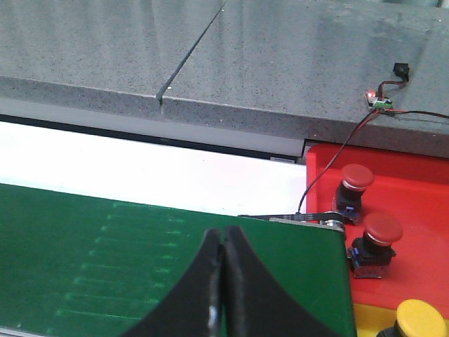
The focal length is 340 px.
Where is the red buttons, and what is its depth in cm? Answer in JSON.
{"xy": [358, 184], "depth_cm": 40.5}
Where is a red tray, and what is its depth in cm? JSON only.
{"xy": [421, 190], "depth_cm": 50.3}
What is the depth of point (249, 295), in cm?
7.4
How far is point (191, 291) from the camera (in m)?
0.08
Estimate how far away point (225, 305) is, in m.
0.10
